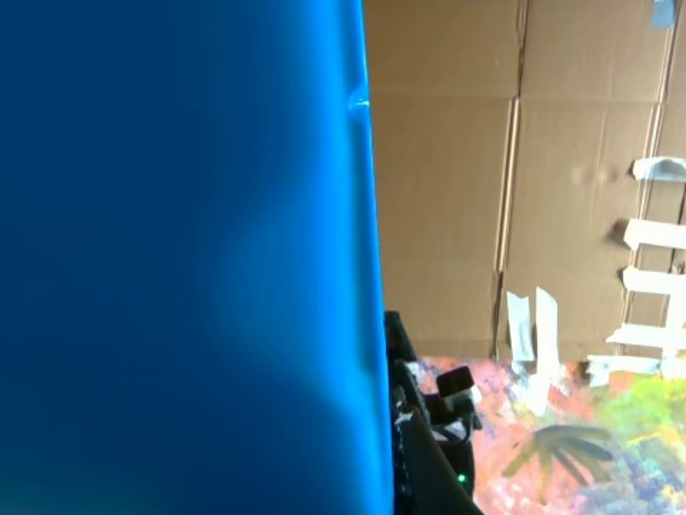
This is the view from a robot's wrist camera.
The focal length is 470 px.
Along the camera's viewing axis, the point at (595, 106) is 945 mm out.
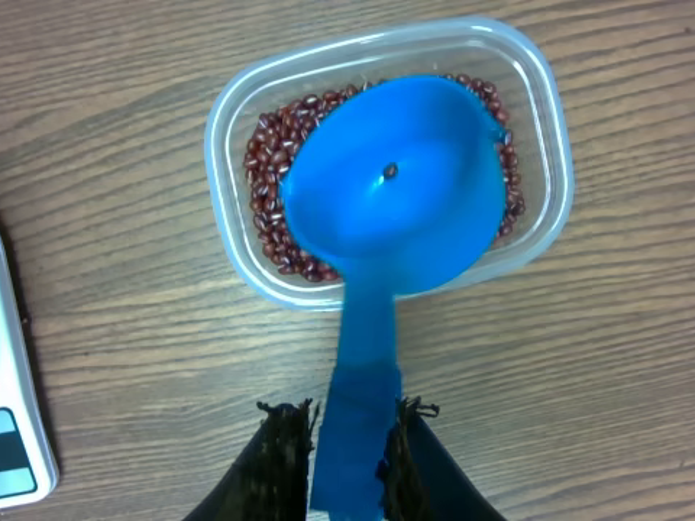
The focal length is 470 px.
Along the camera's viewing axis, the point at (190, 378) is 289 mm out.
